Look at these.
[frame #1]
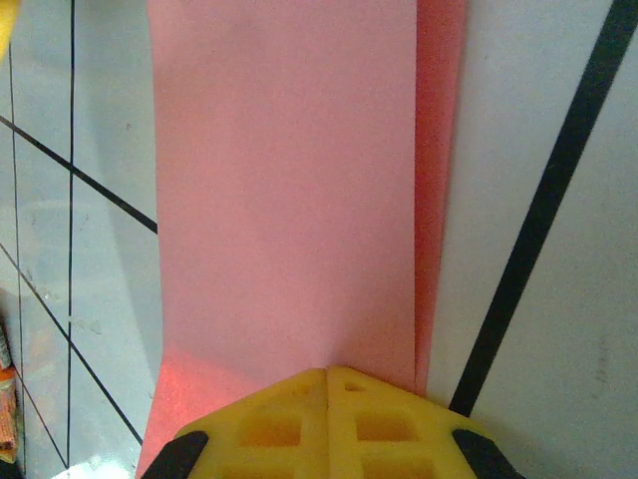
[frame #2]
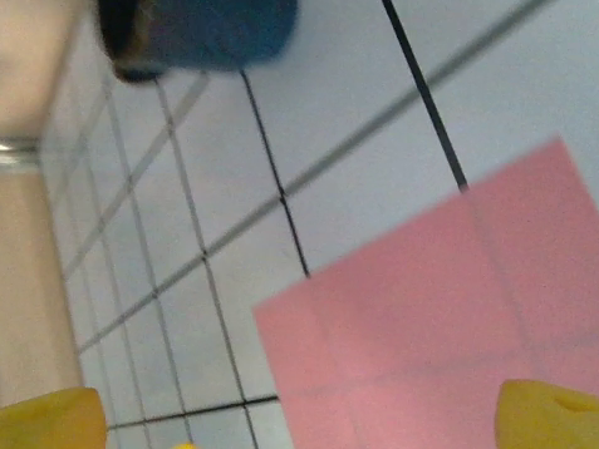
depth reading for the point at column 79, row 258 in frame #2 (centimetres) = 58.7
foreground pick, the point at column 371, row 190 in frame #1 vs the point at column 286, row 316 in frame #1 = point at column 371, row 190 in frame #1
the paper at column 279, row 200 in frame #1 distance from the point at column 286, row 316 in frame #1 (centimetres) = 3.0
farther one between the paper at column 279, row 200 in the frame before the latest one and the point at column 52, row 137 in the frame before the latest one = point at column 52, row 137 in the frame before the latest one
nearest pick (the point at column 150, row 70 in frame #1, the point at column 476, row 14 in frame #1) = point at column 476, row 14 in frame #1
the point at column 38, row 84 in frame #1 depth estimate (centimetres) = 20.8
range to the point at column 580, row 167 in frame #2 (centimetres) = 14.8
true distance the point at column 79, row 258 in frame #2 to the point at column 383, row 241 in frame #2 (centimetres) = 48.2
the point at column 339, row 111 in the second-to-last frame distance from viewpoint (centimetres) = 8.1
